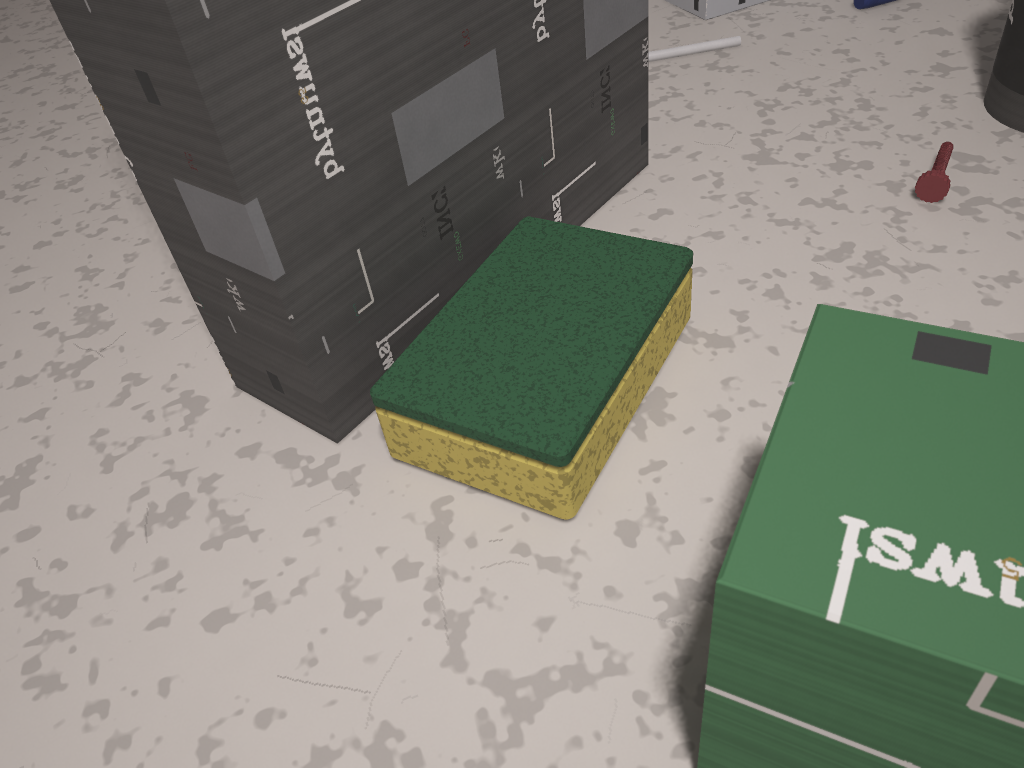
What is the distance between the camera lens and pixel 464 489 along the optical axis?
24.3 centimetres

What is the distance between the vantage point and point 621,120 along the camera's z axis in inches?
13.08

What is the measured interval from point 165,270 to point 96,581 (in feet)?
0.520

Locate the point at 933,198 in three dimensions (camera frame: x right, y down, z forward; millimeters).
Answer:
(164, -72, 318)

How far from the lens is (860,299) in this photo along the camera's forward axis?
28.4cm

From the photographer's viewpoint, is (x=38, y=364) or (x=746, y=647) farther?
(x=38, y=364)

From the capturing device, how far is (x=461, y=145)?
0.258 meters

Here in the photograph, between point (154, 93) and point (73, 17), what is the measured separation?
0.027m

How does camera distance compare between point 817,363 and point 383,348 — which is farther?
point 383,348

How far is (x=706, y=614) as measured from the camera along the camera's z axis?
20.4 centimetres

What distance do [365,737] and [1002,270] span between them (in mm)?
258

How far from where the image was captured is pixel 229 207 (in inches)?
8.15

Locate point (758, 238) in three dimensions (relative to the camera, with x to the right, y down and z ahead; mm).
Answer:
(95, -56, 316)

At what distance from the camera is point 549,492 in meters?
0.222

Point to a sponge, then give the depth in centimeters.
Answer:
[538, 363], 23.5 centimeters

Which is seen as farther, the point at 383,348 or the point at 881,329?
the point at 383,348

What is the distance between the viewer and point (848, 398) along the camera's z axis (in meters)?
0.147

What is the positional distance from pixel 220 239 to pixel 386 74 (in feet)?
0.209
